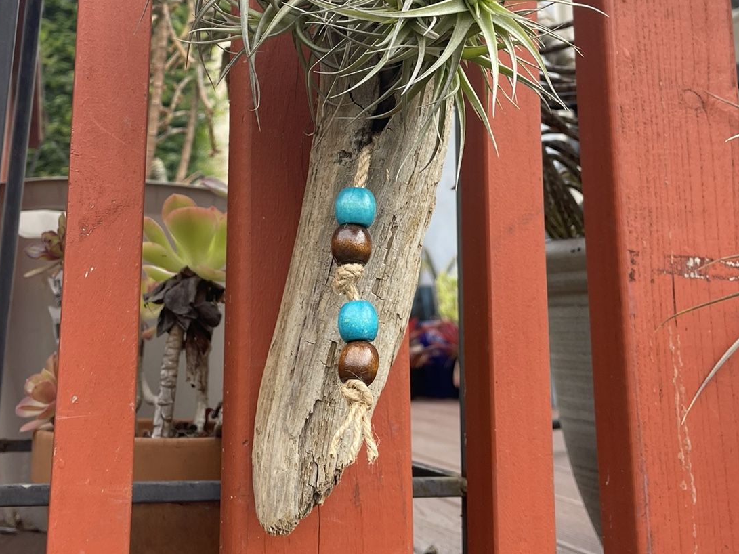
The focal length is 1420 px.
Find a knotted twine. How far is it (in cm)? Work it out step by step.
Position in the image: (354, 387)
Edges: (351, 463), (364, 145)
Apparent size = √((364 − 351)² + (463 − 145)²) = 318 px
Physical size ≈ 13.4 cm
Depth = focal length × physical size / apparent size = 1420 × 13.4 / 318 = 59.8 cm
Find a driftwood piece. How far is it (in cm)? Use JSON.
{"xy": [330, 162], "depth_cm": 66.2}
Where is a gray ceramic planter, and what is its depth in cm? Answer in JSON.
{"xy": [583, 391], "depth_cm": 97.0}
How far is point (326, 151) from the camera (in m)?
0.666
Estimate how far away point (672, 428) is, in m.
0.733
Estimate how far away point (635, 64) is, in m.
0.772
